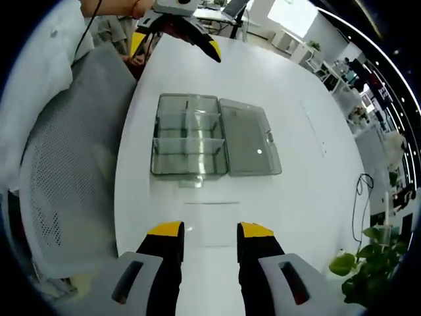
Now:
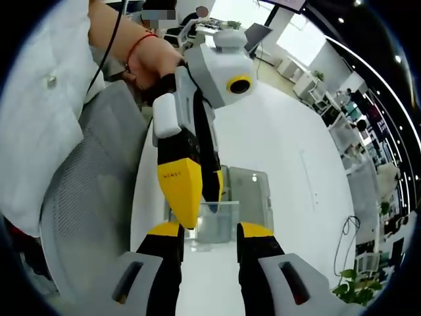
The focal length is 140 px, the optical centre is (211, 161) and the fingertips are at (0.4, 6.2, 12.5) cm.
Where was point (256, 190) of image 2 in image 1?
[254, 123]
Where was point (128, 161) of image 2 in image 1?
[115, 117]
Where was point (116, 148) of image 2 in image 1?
[104, 99]
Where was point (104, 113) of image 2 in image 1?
[93, 68]
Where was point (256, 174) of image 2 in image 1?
[250, 108]
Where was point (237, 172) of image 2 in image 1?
[229, 104]
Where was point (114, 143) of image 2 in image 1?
[102, 94]
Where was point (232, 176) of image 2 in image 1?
[223, 108]
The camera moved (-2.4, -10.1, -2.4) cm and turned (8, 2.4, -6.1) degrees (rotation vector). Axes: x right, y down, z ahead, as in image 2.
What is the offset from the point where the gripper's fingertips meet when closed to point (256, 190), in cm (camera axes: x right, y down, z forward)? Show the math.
Same point in image 1: (254, 123)
Lens distortion: too large to triangulate
Estimated depth ≈ 32.2 cm
Right of the camera ≈ 11.1 cm
Down from the camera ≈ 7.1 cm
From the fingertips = (right, down, depth) - fingertips = (11.1, 7.1, 32.2) - (0.4, 6.2, 12.5) = (10.7, 0.9, 19.7) cm
Between the fingers? no
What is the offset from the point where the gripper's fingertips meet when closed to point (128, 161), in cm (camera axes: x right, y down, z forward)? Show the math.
Same point in image 1: (115, 117)
Lens distortion: too large to triangulate
Estimated depth ≈ 27.5 cm
Right of the camera ≈ -18.5 cm
Down from the camera ≈ 0.0 cm
From the fingertips = (right, down, depth) - fingertips = (-18.5, 0.0, 27.5) - (0.4, 6.2, 12.5) = (-18.9, -6.2, 15.0) cm
Between the fingers? no
